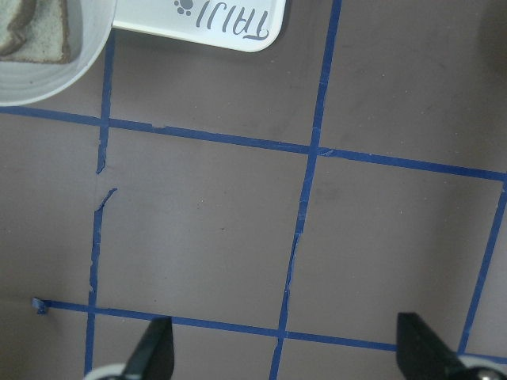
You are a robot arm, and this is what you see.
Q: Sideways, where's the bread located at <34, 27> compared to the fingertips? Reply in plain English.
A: The side offset from the fingertips to the bread located at <34, 27> works out to 0.22 m to the left.
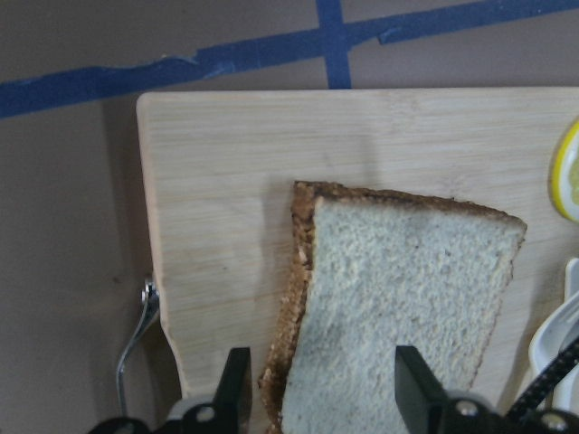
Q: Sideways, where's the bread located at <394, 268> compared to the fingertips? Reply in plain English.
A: The side offset from the fingertips to the bread located at <394, 268> works out to 0.03 m to the right.
